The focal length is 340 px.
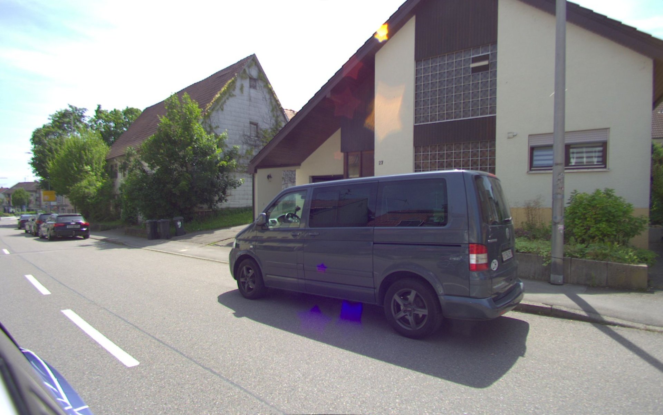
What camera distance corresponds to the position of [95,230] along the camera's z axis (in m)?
25.3

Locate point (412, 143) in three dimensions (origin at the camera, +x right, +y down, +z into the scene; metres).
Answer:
(2.80, -1.99, 11.26)

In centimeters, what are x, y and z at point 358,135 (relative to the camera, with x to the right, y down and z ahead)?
(123, -266, 1324)

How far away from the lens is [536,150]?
369 inches

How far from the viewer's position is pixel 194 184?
18866 mm

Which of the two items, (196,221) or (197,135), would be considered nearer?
(197,135)

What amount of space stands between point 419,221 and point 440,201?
35cm

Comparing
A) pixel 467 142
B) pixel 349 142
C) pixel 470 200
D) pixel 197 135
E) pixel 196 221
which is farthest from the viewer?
pixel 196 221

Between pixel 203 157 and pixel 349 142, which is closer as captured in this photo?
pixel 349 142

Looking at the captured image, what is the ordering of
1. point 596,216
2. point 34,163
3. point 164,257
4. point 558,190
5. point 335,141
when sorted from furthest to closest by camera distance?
point 34,163 → point 335,141 → point 164,257 → point 596,216 → point 558,190

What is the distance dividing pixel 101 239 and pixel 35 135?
48894 mm

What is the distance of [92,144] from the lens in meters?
28.8

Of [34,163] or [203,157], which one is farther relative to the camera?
[34,163]

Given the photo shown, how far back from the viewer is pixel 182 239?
53.6 feet

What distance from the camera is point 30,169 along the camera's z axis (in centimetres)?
5277

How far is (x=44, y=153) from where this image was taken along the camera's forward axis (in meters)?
47.1

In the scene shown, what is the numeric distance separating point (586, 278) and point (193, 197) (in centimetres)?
1687

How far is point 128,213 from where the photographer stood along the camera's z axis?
25.0 m

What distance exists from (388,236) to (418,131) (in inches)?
308

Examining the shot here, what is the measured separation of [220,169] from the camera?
1901cm

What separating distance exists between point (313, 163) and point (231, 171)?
7316 mm

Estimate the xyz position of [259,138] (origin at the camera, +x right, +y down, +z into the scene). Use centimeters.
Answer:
(-445, -442, 2297)

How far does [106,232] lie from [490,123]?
24459mm
